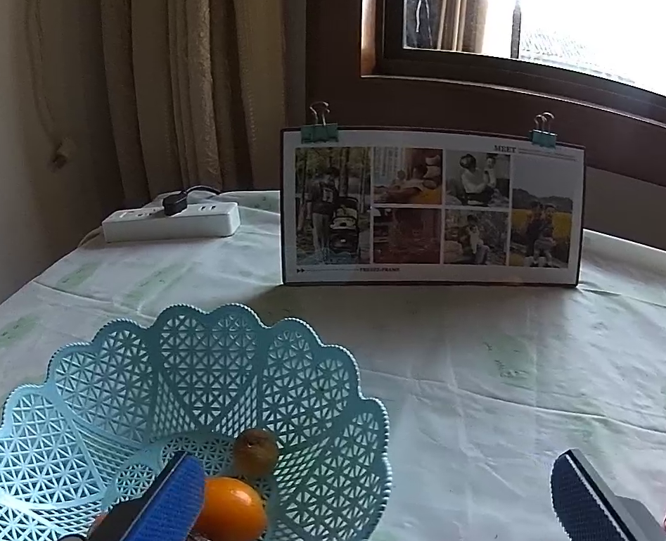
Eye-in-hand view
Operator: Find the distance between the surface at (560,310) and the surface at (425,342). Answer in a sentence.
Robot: The straight-line distance between the surface at (560,310) and the surface at (425,342) is 143 millimetres.
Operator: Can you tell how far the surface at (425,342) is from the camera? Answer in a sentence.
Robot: The distance between the lens and the surface at (425,342) is 321 millimetres.
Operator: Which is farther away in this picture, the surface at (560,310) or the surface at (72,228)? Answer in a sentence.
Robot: As for the surface at (560,310) and the surface at (72,228), the farther away is the surface at (72,228).
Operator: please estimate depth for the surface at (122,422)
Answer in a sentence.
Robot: The surface at (122,422) has a depth from the camera of 236 millimetres.
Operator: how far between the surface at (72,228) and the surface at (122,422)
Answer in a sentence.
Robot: The estimated distance from the surface at (122,422) to the surface at (72,228) is 698 millimetres.
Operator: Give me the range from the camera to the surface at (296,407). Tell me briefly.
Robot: The depth at the surface at (296,407) is 234 millimetres.
